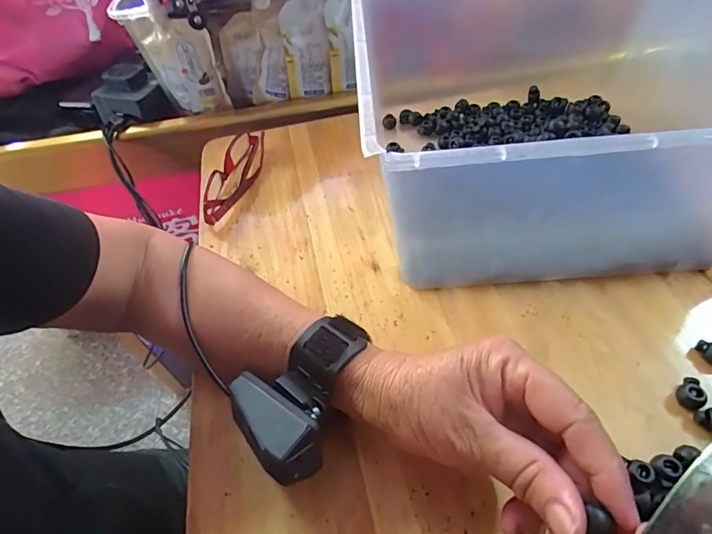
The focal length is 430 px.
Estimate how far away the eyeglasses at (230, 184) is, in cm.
44.5
